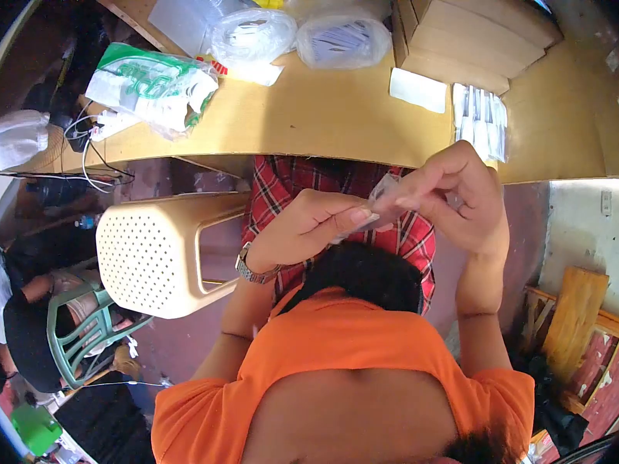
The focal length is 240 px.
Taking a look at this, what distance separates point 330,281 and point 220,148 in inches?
13.53

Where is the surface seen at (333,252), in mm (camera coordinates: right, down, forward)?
(45, 40, 454)

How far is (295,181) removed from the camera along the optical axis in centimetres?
56.5

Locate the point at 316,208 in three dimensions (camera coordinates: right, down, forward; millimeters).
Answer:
(6, -21, 207)

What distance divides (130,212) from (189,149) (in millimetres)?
198

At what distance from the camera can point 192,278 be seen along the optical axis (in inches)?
18.23

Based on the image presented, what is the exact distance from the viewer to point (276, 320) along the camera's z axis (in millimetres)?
267

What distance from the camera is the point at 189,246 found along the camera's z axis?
45.2 centimetres

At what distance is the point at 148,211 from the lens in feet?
1.40

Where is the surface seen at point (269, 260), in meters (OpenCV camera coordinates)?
(-0.041, 0.029, 0.240)

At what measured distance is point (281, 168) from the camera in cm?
54.1

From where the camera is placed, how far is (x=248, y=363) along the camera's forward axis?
0.682ft

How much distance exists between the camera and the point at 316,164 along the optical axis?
0.61 m

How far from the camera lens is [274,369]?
190 millimetres

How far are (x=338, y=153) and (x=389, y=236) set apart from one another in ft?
0.62
